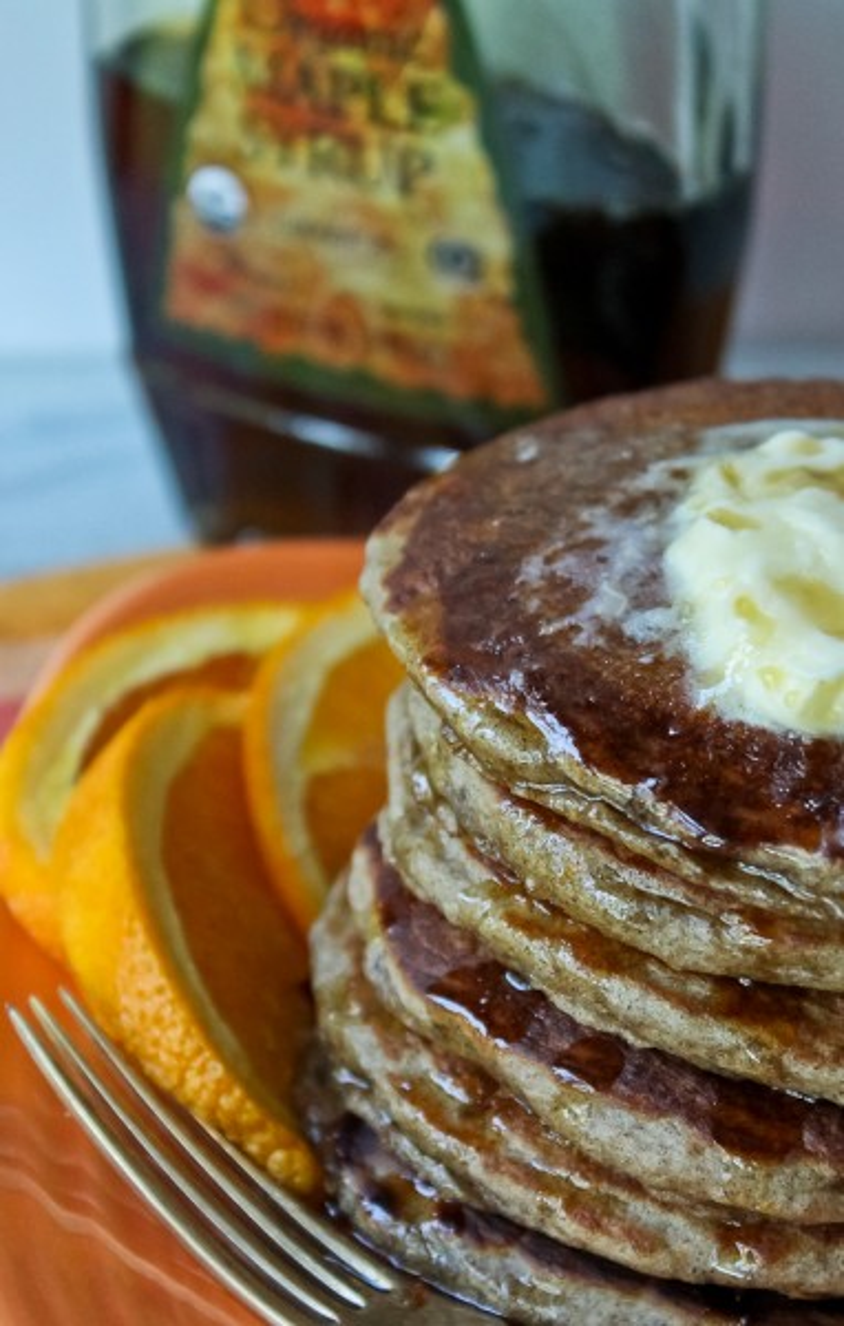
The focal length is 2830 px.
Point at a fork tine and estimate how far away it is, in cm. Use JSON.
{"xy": [241, 1165], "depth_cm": 30.8}
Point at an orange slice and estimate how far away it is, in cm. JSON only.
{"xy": [186, 924], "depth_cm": 32.4}
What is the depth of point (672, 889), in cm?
27.5
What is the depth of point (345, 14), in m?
0.426
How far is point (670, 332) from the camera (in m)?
0.447
